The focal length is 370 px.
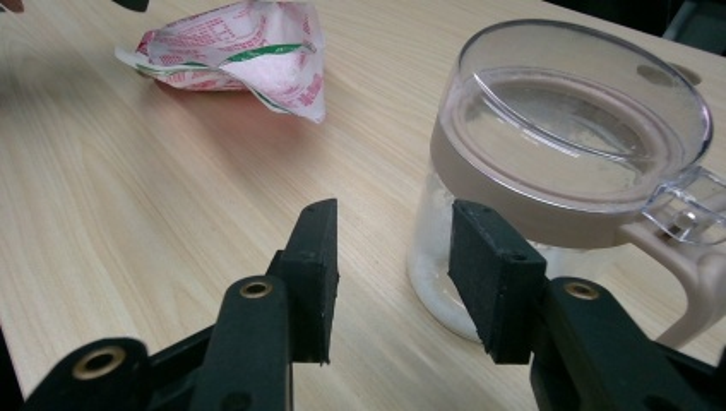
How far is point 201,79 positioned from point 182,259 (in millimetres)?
140

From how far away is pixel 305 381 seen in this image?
0.154 meters

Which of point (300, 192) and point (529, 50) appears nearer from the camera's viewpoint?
point (529, 50)

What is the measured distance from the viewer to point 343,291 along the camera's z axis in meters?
0.183

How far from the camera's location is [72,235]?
19.9cm

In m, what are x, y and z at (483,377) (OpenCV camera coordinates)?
(0.052, 0.074, 0.158)

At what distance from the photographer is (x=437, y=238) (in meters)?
0.144

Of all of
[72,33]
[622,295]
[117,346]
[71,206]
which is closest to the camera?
[117,346]

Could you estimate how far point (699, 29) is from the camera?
1234 mm

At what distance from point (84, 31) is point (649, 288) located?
506 millimetres

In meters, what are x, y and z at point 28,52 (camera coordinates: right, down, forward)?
(-0.299, -0.137, 0.332)

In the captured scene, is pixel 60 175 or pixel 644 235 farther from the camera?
pixel 60 175

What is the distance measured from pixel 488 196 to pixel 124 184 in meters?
0.221

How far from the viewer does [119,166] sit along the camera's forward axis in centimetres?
23.7

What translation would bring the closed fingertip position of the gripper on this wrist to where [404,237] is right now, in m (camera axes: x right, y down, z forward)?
(0.015, 0.011, 0.096)

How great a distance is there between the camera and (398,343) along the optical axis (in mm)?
167

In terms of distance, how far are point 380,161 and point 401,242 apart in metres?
0.068

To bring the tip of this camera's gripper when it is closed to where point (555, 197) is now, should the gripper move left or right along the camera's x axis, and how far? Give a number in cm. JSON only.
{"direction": "right", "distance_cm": 4.6}

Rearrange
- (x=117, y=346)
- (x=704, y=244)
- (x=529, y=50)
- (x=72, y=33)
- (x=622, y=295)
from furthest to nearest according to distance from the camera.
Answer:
(x=72, y=33), (x=622, y=295), (x=529, y=50), (x=704, y=244), (x=117, y=346)

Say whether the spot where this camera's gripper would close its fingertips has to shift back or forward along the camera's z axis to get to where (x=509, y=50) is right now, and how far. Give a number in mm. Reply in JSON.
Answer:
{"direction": "forward", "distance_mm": 18}

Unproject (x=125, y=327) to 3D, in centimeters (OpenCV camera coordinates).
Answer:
(-10.6, 5.5, 16.6)

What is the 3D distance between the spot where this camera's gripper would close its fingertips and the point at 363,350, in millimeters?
78

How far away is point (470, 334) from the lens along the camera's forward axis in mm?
165

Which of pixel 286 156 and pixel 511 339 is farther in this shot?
pixel 286 156

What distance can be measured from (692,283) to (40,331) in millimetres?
239

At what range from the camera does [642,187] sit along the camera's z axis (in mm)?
101

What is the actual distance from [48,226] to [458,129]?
22.2 centimetres
